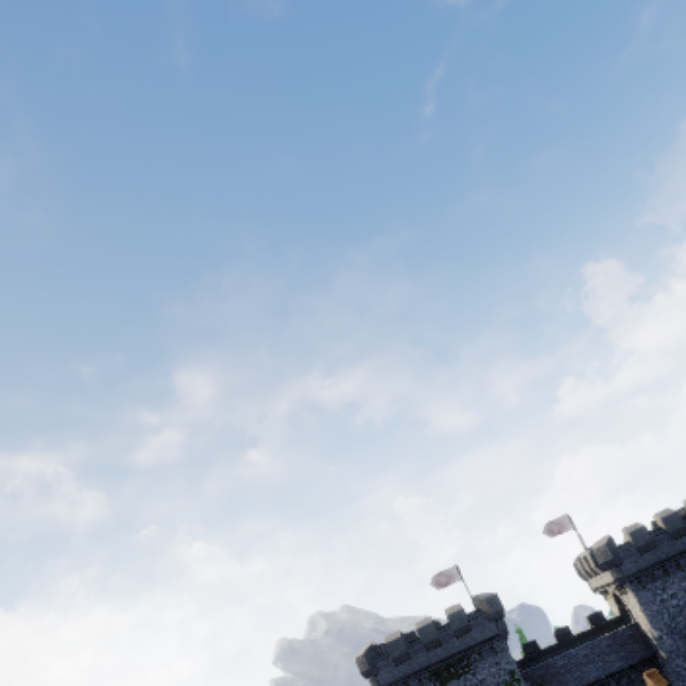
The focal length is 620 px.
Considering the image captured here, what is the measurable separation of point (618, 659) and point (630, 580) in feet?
21.5

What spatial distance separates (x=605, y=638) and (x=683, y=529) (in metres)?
10.2

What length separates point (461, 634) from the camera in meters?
43.2

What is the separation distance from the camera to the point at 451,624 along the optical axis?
4345 centimetres

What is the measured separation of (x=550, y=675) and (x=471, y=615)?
26.1ft

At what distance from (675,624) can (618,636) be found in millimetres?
4448

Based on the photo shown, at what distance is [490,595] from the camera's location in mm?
44198

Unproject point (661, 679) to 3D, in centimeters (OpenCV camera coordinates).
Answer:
(329, 350, 585)

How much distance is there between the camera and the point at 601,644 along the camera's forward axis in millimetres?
44065

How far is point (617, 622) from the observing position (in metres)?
47.6

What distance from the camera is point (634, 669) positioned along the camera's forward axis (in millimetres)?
42914

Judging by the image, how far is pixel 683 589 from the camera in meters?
42.3

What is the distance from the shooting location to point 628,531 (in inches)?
1739

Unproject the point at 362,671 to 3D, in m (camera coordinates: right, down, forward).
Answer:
(1.49, 25.28, 43.76)

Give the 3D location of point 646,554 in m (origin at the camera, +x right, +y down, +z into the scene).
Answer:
(22.45, 15.99, 43.46)

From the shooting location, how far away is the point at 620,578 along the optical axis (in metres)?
43.2
